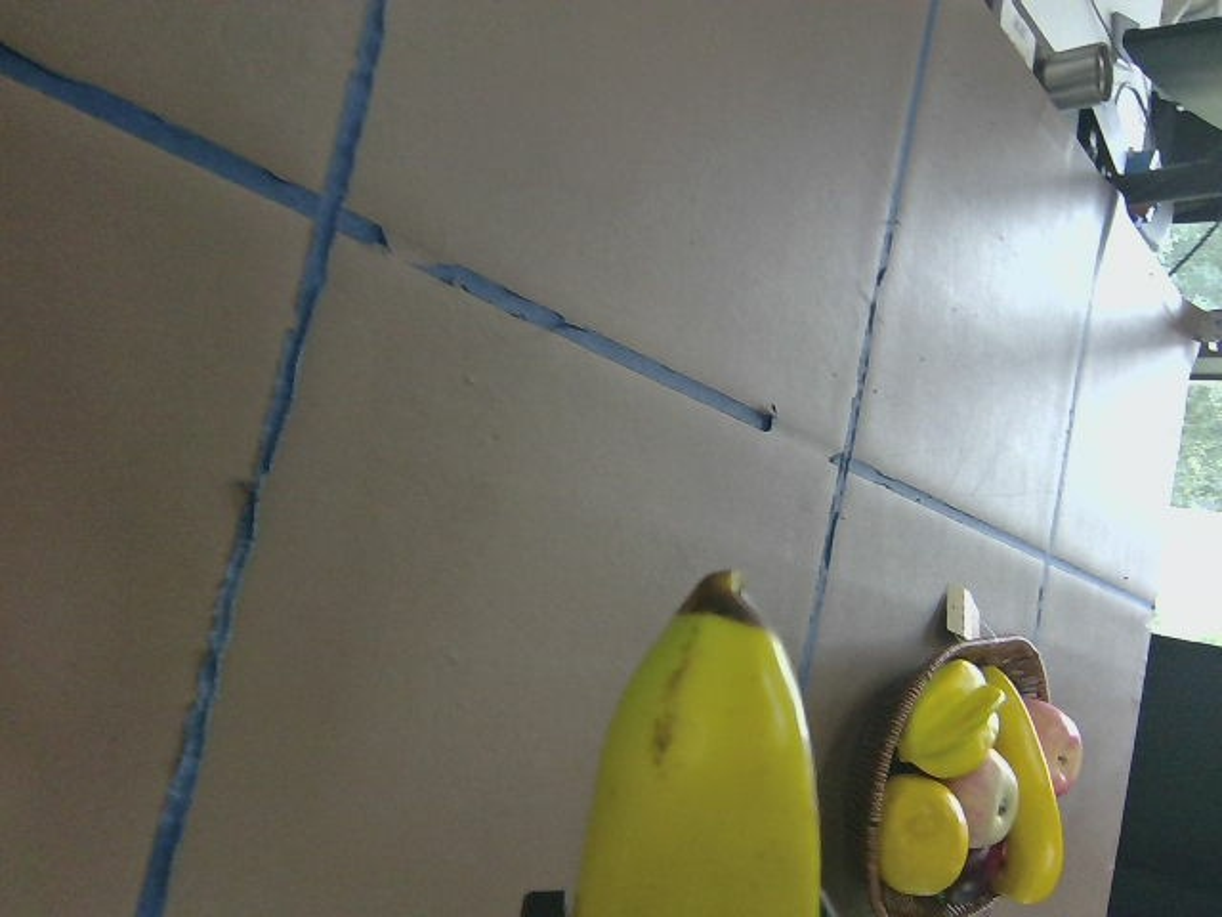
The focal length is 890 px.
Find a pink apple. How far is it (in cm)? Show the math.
Location: (1058, 734)
Endpoints: (1048, 703), (1074, 784)
Span in the image = sqrt((1074 - 1048)**2 + (784 - 703)**2) = 85 px
Physical span ~ 7.4 cm
Depth = focal length * physical span / span in the image = 890 * 7.4 / 85 = 77.5 cm
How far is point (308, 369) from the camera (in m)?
0.346
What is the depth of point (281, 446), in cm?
34.1
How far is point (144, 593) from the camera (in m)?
0.311
